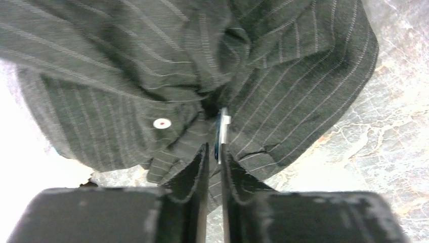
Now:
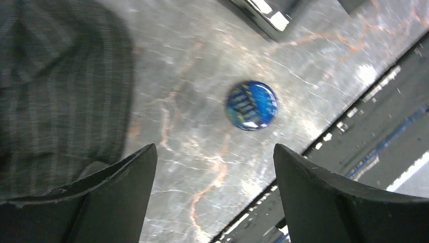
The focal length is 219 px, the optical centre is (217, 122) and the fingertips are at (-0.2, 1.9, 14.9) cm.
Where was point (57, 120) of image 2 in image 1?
[261, 106]
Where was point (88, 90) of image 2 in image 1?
[302, 97]
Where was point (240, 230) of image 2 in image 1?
out of view
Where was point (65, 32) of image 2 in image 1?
[318, 40]
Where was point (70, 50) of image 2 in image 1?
[310, 56]
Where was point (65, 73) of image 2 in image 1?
[296, 73]
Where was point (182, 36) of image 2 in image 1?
out of view
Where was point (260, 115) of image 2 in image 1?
out of view
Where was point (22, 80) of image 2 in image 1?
[262, 65]
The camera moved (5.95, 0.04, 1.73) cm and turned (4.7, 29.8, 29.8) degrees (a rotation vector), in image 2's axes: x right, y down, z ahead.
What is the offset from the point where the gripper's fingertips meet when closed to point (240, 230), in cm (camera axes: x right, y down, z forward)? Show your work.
Same point in image 1: out of view, so can't triangulate
Depth ~ 23.2 cm
Right of the camera ~ 2.4 cm
Down from the camera ~ 11.6 cm
From the fingertips = (right, down, depth) - fingertips = (2.4, 11.6, 23.2) - (-0.2, 1.9, 14.9) = (2.6, 9.7, 8.3) cm
Between the fingers? no
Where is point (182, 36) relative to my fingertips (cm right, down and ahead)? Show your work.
Same point in image 1: out of view, so can't triangulate
Depth ~ 16.3 cm
Right of the camera = (x - centre x) * depth / focal length = (182 - 217) * 16.3 / 219 = -2.6 cm
Down from the camera = (y - centre y) * depth / focal length = (36 - 122) * 16.3 / 219 = -6.4 cm
From the fingertips = (right, down, depth) - fingertips = (-2.6, -6.4, 16.3) - (-0.2, 1.9, 14.9) = (-2.4, -8.3, 1.4) cm
Between the fingers? no
